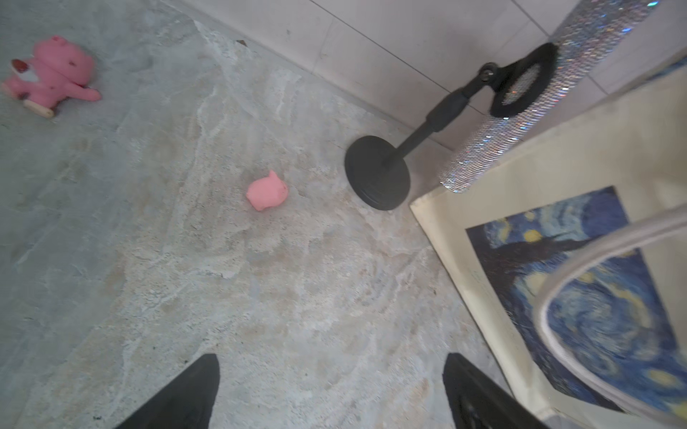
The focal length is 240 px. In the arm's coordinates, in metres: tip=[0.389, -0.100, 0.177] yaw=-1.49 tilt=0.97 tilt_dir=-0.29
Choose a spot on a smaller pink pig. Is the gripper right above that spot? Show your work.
Smaller pink pig: at (267, 191)
Going straight down, the gripper lands at: (255, 348)
Offset right in the image ≈ -0.010 m, ignoring height (the point only appears right of the landing spot because of the viewpoint)
Offset up in the image ≈ 0.141 m
Image right, in the arm's axes = (cos(yaw), sin(yaw)) = (cos(-1.49), sin(-1.49)) = (0.081, -0.997)
Image up, in the arm's axes = (-sin(yaw), cos(yaw)) = (0.997, 0.081)
Move = offset right * image right + offset up * image up = -0.010 * (0.081, -0.997) + 0.141 * (0.997, 0.081) = (0.140, 0.021) m
Target = tip + move = (0.389, -0.100) + (0.140, 0.021) = (0.529, -0.079) m
Distance to move = sqrt(0.140^2 + 0.021^2) = 0.142 m
Lined up (within 0.02 m)? 0.142 >= 0.02, so no
